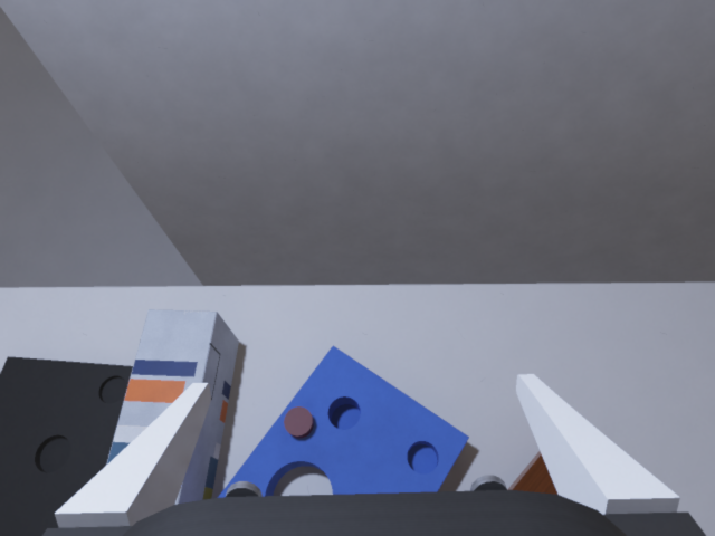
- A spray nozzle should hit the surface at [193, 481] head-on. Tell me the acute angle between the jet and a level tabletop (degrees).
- About 0°
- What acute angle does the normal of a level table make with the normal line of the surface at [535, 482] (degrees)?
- About 22°
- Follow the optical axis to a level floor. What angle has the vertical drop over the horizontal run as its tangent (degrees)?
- About 62°
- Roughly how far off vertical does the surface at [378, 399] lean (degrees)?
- About 90°
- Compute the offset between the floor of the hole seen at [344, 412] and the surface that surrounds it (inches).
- About 1.1 inches
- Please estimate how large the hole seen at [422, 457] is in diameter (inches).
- About 1.0 inches
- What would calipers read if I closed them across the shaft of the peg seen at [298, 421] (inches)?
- About 0.9 inches
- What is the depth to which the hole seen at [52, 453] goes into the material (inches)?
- About 0.3 inches
